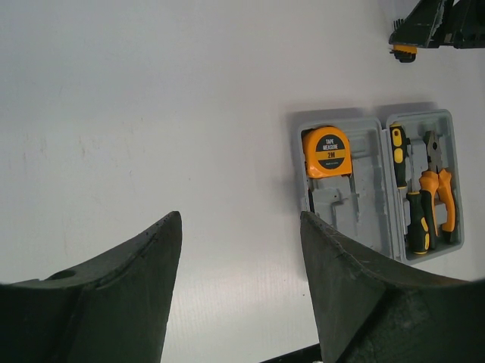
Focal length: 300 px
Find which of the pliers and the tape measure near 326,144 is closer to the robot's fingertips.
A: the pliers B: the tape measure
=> B
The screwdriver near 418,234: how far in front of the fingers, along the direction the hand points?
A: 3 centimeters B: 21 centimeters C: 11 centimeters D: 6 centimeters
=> C
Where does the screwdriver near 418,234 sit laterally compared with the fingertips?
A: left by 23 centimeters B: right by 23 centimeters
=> B
